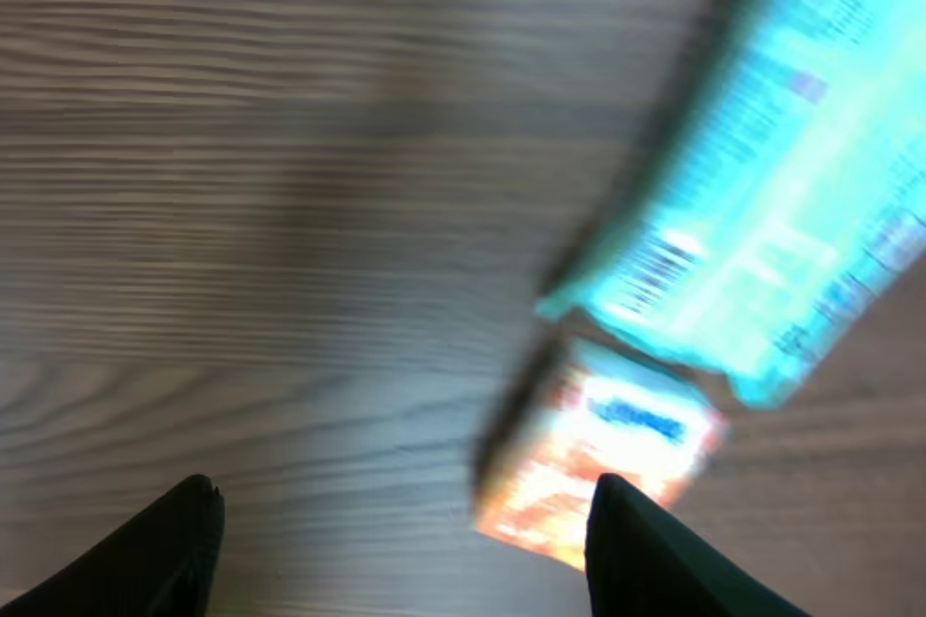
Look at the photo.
end effector centering move for the teal packet at (x=787, y=220) (centimeters)	right: 10 / up: 3
the teal packet at (x=787, y=220) depth along approach from the gripper tips (centimeters)	7
